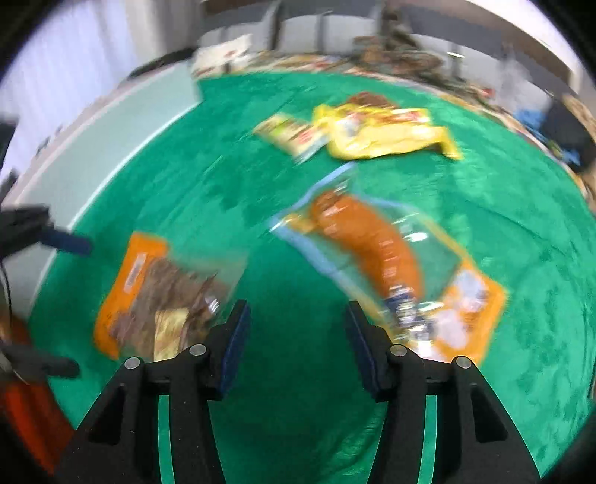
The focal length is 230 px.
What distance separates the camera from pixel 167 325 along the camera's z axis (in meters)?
0.14

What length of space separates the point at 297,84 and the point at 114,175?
1.228 feet

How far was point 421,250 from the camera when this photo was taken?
156 mm

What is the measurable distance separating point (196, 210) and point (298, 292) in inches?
4.80

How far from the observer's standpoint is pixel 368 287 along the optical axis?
145mm

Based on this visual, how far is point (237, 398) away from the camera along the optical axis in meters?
0.11

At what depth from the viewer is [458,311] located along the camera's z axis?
4.96 inches

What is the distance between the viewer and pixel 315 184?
0.663ft

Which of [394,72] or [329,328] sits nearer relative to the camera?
[329,328]

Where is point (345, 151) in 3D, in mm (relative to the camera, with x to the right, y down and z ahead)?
(49, -95, 214)

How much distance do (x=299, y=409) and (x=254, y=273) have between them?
94mm

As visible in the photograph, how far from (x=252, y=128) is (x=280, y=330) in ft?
0.84

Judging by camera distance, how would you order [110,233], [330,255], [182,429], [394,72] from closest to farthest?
[182,429]
[330,255]
[110,233]
[394,72]

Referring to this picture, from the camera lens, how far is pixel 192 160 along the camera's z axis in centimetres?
24.5

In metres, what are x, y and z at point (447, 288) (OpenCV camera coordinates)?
(0.108, 0.030, 0.137)

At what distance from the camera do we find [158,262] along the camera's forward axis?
166 millimetres

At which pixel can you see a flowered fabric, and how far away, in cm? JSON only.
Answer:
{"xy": [298, 61], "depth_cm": 82.2}

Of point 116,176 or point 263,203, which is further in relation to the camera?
point 116,176
